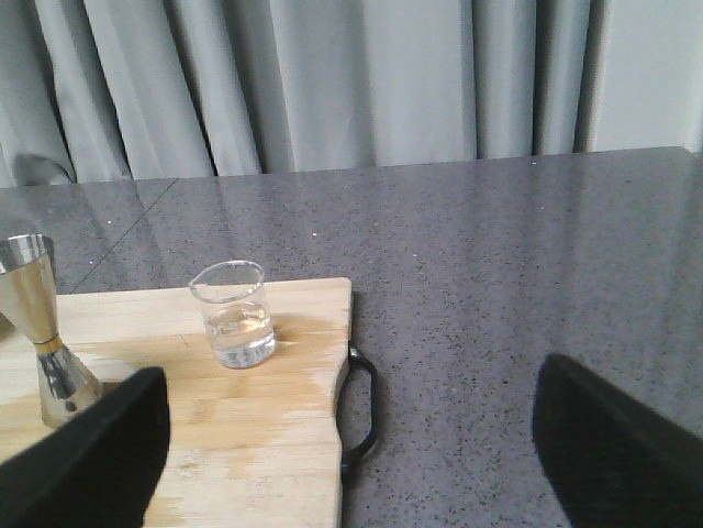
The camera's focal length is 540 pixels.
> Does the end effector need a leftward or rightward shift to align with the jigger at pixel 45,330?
Left
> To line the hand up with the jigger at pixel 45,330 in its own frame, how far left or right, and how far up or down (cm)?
18.1 cm left, 8.5 cm down
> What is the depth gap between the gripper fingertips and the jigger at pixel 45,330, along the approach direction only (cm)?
18.8 cm
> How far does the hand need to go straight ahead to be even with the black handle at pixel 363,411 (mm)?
191 mm
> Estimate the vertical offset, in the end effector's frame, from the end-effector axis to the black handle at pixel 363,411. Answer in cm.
14.8 cm down
